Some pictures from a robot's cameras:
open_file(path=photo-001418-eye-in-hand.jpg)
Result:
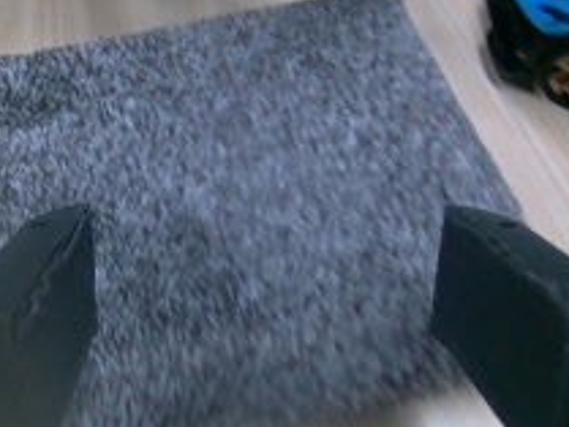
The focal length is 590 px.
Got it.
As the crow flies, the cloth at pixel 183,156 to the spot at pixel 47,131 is 36 millimetres.
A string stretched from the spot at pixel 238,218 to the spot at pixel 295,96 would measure 39 millimetres.
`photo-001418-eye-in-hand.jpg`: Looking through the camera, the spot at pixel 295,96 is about 157 millimetres away.
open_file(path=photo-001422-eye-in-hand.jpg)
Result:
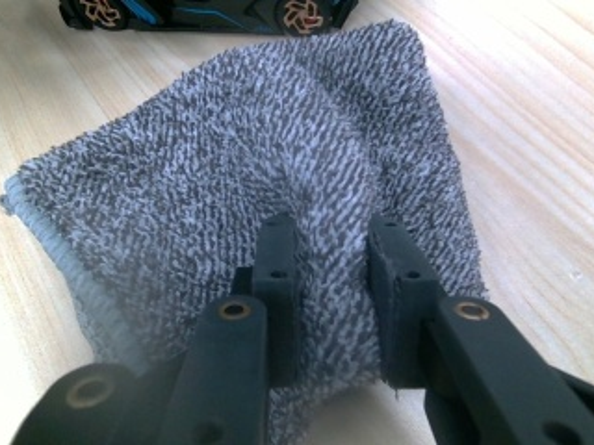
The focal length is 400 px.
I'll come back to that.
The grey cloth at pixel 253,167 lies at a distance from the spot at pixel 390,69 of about 43 millimetres.
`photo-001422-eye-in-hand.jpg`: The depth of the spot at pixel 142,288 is 86 millimetres.
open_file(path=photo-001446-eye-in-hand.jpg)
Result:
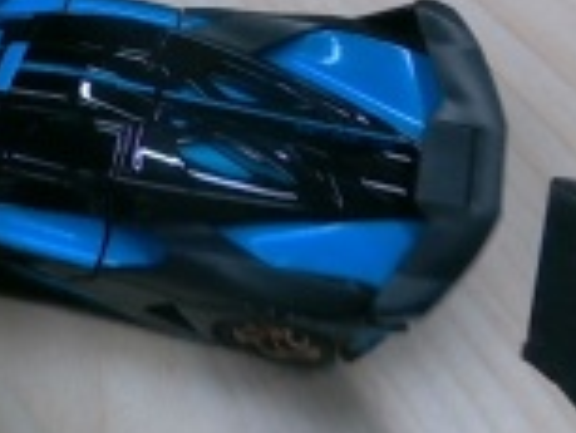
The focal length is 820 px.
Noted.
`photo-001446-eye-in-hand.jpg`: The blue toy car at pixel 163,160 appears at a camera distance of 144 millimetres.
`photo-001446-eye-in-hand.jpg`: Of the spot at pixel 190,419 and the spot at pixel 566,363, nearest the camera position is the spot at pixel 566,363.
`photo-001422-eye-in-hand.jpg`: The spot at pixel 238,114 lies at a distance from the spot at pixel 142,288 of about 47 millimetres.
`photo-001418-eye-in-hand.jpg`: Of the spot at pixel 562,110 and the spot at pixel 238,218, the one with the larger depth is the spot at pixel 562,110.
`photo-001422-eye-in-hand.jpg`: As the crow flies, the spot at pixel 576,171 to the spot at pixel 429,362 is 113 millimetres.
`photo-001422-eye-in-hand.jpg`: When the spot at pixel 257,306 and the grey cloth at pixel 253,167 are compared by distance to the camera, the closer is the spot at pixel 257,306.
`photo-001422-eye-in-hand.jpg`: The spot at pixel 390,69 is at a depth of 102 millimetres.
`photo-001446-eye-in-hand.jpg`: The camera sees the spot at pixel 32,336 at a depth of 159 millimetres.
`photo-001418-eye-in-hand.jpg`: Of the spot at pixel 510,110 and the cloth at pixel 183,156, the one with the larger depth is the spot at pixel 510,110.
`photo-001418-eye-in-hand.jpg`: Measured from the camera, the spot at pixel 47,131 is 146 millimetres away.
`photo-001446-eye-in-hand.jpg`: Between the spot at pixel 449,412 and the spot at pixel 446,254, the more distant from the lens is the spot at pixel 449,412.
